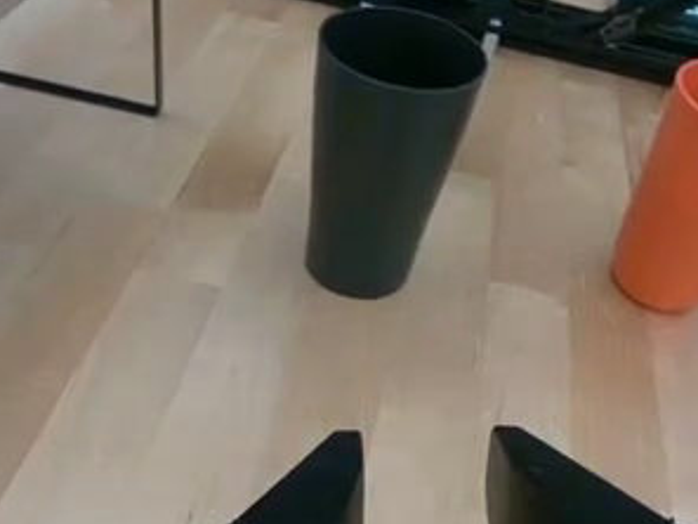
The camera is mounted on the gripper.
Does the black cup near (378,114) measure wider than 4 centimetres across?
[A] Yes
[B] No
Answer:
A
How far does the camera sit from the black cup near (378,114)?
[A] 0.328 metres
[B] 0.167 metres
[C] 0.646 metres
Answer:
A
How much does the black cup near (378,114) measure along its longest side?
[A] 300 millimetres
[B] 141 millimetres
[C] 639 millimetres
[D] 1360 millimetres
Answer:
B
